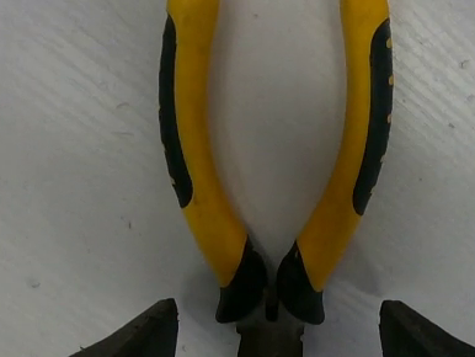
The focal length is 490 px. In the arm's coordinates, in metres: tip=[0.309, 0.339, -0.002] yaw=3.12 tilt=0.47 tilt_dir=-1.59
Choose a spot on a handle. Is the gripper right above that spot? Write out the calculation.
Handle: at (305, 270)
Spot straight below the gripper: (276, 310)
Error right in the image ≈ 0.009 m
Error up in the image ≈ 0.014 m
Image right, in the arm's axes = (cos(yaw), sin(yaw)) = (cos(3.12), sin(3.12)) = (-1.000, 0.022)
Image up, in the arm's axes = (-sin(yaw), cos(yaw)) = (-0.022, -1.000)
Move = error right · image right + error up · image up = 0.009 · (-1.000, 0.022) + 0.014 · (-0.022, -1.000) = (-0.009, -0.014) m
New position = tip + move = (0.309, 0.339) + (-0.009, -0.014) = (0.300, 0.325) m
Length of the move = √((-0.009)² + (-0.014)²) = 0.017 m
Lined up (within 0.02 m)? 0.017 < 0.02, so yes
